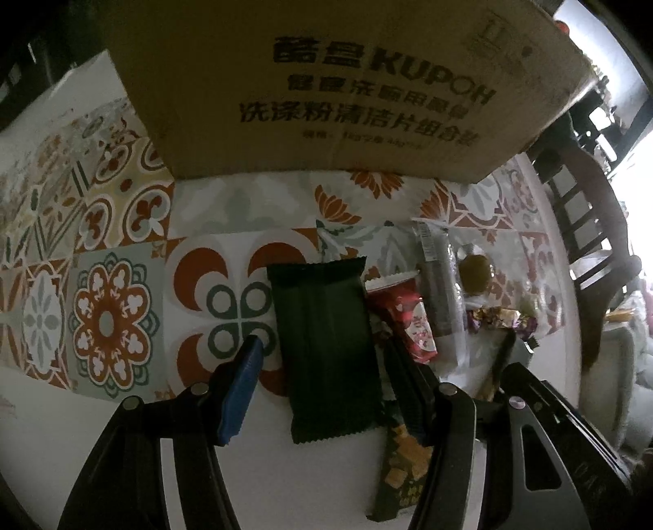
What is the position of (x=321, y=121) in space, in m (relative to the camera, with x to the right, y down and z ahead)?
(-0.001, -0.076, 0.106)

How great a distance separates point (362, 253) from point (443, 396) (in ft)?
0.304

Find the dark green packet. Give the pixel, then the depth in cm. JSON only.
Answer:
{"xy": [327, 347], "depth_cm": 11.9}

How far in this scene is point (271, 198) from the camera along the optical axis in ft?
0.472

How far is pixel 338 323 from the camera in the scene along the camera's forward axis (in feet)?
0.402

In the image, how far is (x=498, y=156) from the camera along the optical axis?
12.7 centimetres

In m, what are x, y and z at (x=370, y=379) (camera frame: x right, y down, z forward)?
(0.024, 0.052, 0.118)

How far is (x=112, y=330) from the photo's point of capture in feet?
0.359

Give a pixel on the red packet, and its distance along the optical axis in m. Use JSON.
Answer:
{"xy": [412, 322], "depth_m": 0.119}

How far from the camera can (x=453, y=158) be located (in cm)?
13.7

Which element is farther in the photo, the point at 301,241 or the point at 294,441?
the point at 301,241

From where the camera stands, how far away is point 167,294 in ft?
0.398

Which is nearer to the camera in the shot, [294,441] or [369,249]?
[294,441]

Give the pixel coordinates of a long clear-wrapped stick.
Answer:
(441, 294)

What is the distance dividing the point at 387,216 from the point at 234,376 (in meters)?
0.126

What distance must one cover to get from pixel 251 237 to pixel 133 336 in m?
0.093

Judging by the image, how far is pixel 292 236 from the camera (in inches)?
5.53

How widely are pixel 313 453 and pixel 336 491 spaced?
0.033 m

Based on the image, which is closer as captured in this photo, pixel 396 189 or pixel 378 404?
pixel 378 404

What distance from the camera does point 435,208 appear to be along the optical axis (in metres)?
0.161

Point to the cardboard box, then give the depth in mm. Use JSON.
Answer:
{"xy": [327, 82], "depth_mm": 81}
